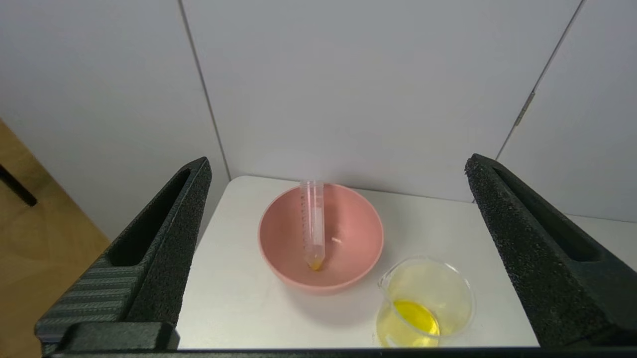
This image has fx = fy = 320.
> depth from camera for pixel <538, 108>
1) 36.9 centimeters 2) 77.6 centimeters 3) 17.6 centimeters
1
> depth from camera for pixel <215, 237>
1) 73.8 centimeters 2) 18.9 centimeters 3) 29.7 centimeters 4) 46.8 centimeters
4
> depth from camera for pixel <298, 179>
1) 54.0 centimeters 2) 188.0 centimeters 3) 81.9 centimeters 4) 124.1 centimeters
1
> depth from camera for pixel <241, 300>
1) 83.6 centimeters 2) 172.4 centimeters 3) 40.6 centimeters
3
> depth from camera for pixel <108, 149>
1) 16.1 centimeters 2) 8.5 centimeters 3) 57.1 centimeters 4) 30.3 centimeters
3
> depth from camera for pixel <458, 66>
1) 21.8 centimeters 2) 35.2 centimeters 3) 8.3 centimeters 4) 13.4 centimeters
2
